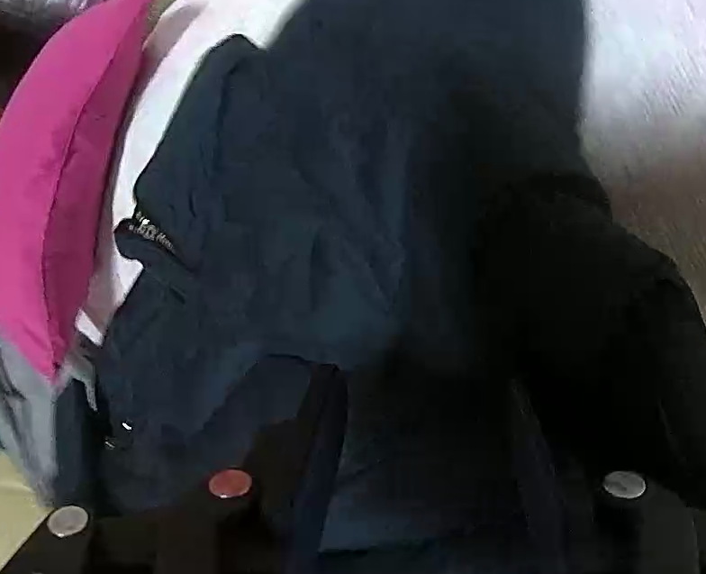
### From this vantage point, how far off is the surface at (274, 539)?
Close to 0.075 m.

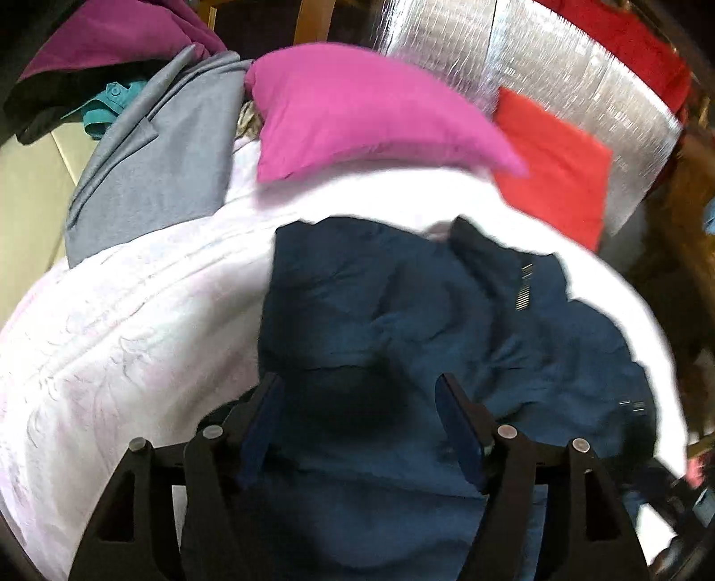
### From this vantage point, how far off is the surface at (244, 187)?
Close to 0.352 m.

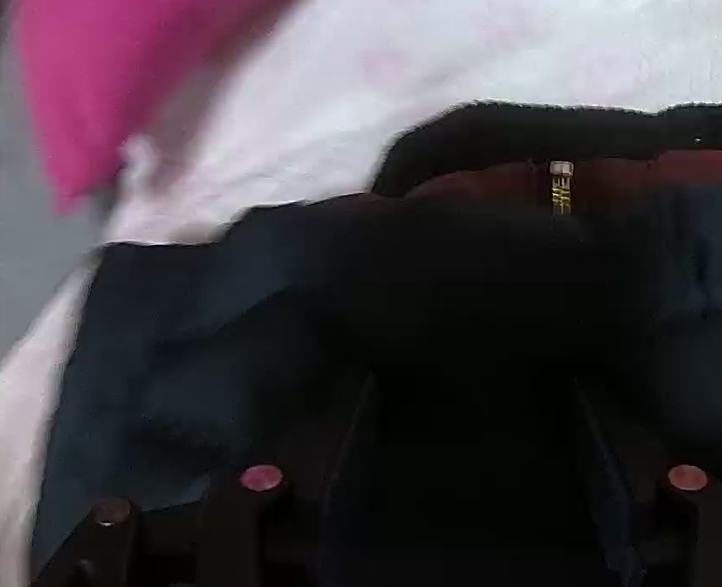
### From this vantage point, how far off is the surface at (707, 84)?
Close to 0.185 m.

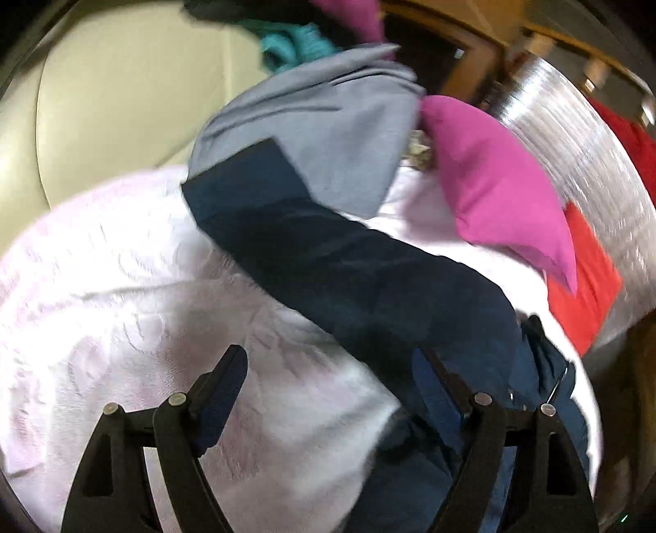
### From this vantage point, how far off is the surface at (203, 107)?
Close to 0.225 m.

